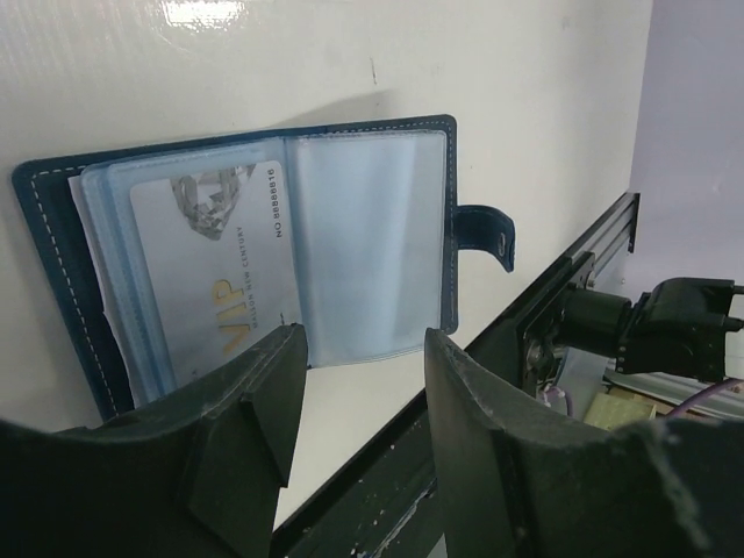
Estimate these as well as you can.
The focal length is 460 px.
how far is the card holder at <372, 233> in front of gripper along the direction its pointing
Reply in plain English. The gripper's remaining advance to be level with the card holder at <372, 233> is 4.7 centimetres.
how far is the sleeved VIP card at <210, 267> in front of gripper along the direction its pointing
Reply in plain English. The gripper's remaining advance to be level with the sleeved VIP card at <210, 267> is 1.6 centimetres.
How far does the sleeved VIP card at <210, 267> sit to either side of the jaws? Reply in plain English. Taken left-right from the claw, the sleeved VIP card at <210, 267> is located 5.0 centimetres to the left.
